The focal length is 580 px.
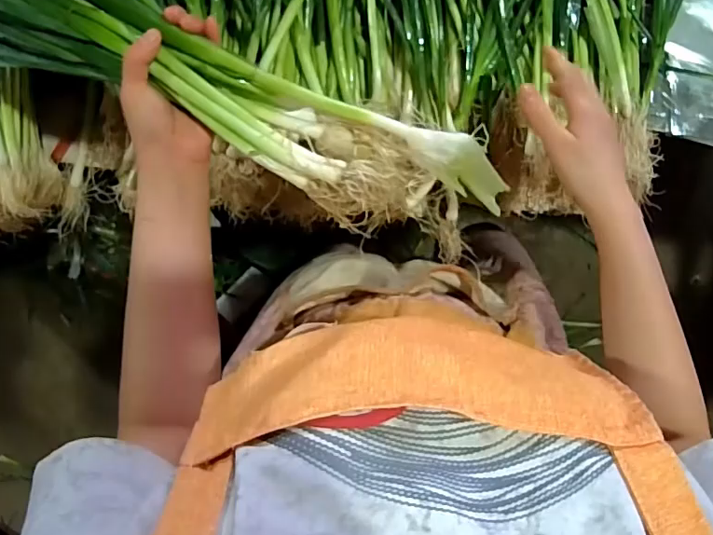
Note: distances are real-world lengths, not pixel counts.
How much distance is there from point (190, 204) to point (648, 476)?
13.31 inches

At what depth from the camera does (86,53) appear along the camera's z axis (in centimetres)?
37.1

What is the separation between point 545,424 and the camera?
0.25 meters

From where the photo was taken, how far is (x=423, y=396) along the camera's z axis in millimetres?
259

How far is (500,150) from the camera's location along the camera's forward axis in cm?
58.6

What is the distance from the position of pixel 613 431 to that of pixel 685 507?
0.175ft

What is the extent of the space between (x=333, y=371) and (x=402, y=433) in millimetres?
47

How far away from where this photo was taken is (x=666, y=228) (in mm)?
1451

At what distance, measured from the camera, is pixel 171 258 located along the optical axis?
1.302 ft

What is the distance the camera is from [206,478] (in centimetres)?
24.8

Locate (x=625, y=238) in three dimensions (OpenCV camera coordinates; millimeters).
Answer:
(207, -19, 409)

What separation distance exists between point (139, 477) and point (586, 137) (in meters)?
0.39

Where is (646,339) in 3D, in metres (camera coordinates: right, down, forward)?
(0.222, 0.058, 0.400)

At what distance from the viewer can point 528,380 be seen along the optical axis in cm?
27.2

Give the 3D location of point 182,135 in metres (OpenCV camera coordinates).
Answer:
(-0.124, -0.093, 0.392)

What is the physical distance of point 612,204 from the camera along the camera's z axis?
409mm

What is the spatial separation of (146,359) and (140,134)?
0.523 feet

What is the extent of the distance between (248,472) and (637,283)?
1.052 ft
